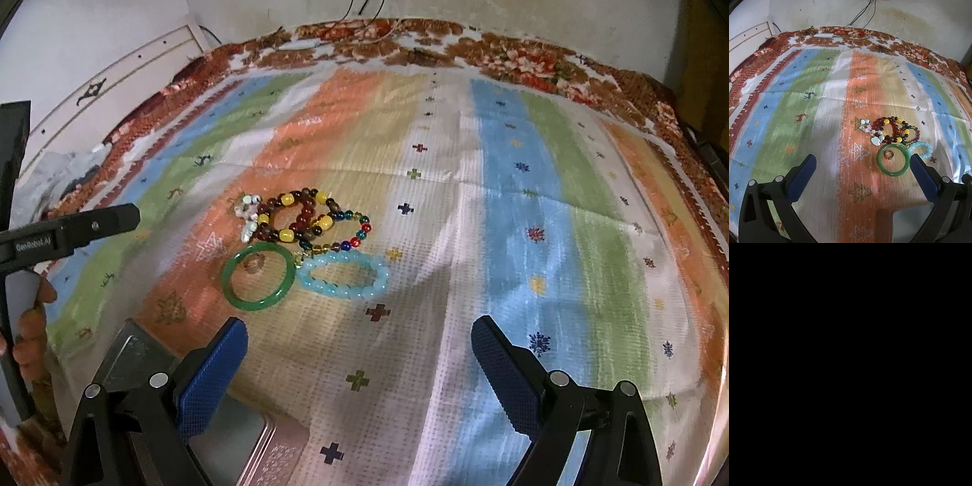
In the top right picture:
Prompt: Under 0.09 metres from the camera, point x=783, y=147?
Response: no

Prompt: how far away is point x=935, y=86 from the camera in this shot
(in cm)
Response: 46.2 centimetres

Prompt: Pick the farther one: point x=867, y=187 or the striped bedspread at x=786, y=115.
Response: the striped bedspread at x=786, y=115

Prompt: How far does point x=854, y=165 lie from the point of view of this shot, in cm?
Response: 20.8 centimetres

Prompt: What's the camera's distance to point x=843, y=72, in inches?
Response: 15.8 inches

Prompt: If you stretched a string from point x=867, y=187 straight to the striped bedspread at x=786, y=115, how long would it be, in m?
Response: 0.245 metres

